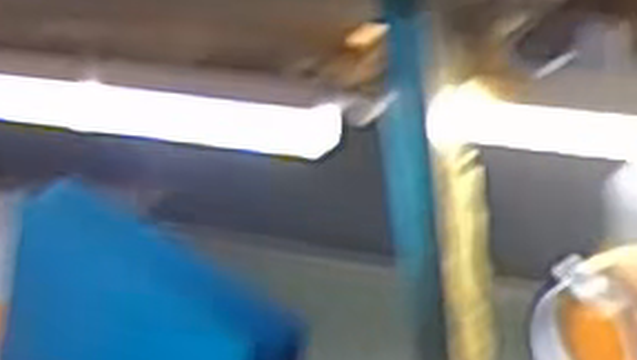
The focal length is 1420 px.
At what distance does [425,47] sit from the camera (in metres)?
0.74

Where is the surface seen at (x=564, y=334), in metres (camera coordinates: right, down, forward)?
(0.158, 0.099, 0.922)

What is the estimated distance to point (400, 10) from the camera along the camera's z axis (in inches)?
28.72

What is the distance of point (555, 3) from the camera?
834mm

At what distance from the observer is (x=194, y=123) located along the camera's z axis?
1.53 m

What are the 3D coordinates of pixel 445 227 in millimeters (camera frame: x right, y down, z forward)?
(71, 27, 797)

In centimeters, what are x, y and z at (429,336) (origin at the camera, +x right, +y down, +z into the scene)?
(6.6, 9.3, 84.9)

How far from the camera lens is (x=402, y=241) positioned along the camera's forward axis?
32.37 inches

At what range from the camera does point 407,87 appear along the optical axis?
0.75 m

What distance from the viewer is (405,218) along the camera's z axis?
0.81 metres

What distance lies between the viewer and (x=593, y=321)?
2.962 feet

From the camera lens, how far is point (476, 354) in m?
0.82
